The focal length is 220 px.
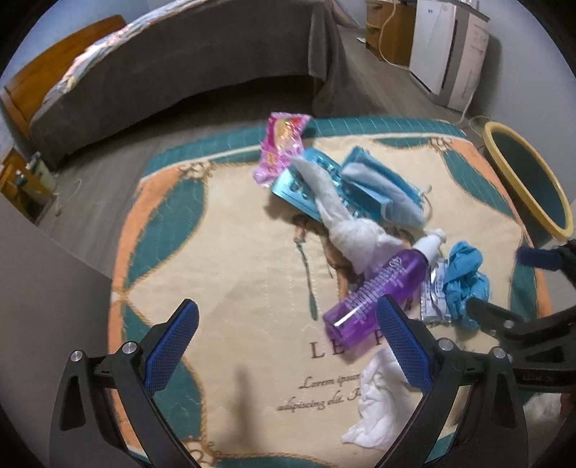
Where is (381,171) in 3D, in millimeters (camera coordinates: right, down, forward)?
(78, -55, 168)

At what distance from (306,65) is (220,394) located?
0.77 m

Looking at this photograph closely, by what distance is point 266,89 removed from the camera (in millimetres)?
792

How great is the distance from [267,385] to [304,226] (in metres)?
0.14

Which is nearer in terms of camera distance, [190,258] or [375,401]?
[375,401]

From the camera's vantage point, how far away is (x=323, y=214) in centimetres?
16.4

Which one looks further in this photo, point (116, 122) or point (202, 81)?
point (116, 122)

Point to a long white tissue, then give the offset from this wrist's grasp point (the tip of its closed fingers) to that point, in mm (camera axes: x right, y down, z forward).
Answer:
[338,215], offset (36, -51, 26)

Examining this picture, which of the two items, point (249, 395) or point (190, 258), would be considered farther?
point (190, 258)

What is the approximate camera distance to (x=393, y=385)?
114mm

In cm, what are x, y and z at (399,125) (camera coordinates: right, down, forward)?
(15.1, -15.3, 24.7)

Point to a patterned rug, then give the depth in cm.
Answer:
[234, 230], 20.2 cm

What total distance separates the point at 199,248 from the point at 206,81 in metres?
0.71

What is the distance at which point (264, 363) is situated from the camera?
0.473 ft

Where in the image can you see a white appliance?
(449, 47)

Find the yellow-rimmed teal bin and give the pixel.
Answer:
(529, 179)

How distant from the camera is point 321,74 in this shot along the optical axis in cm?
52.7

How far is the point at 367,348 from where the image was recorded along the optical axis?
0.470 feet

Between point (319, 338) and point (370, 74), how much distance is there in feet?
4.21

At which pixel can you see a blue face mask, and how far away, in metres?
(381, 190), 0.168 metres

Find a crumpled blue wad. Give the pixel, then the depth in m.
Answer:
(464,277), 0.131 m

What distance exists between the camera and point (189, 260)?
0.624 ft

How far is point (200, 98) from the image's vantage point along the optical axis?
0.82 m
